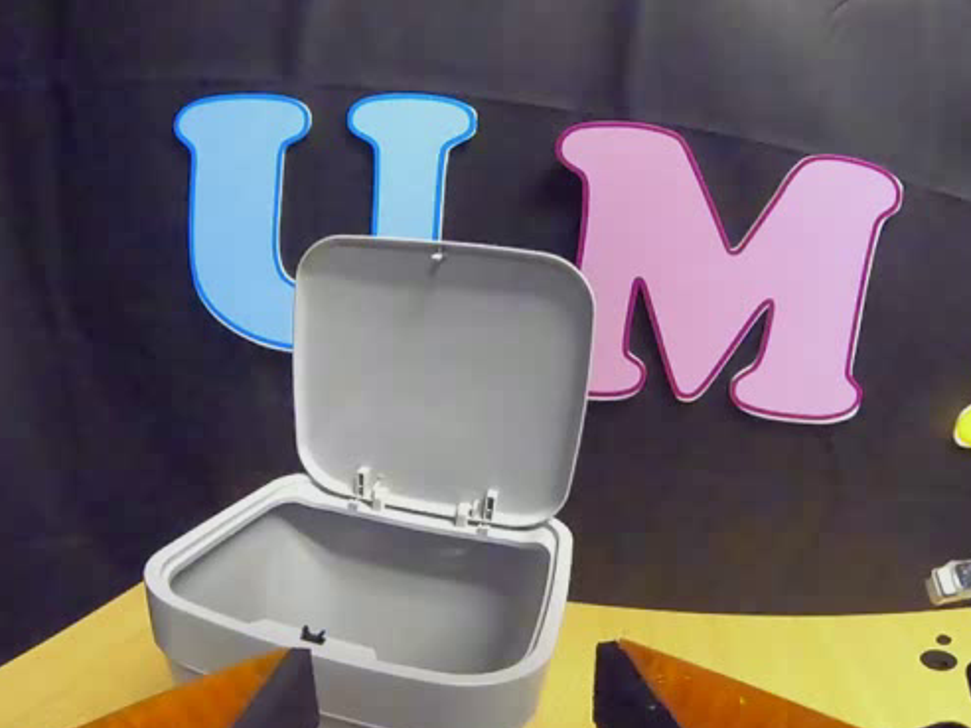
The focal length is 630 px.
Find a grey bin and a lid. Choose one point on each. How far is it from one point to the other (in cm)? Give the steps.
Grey bin: pixel (354, 567), depth ≈ 45.4 cm
Lid: pixel (443, 324), depth ≈ 38.6 cm
Gap across the image ≈ 22.0 cm
Depth gap = 45.4 - 38.6 = 6.8 cm
Total distance = √(gap across the image² + depth gap²) = √(22.0² + 6.8²) = 23.0 cm
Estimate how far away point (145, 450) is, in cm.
80.0
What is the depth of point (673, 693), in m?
0.11
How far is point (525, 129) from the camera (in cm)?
57.5
